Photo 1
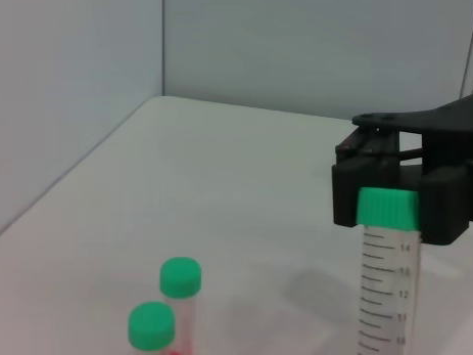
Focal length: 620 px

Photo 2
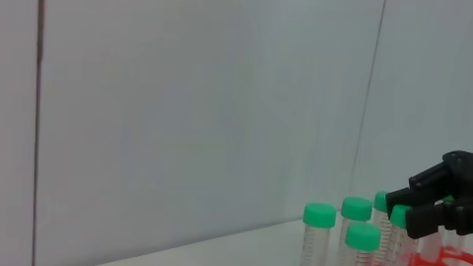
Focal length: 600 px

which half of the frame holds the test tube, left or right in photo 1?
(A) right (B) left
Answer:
(B)
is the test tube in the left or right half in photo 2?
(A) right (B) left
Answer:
(A)
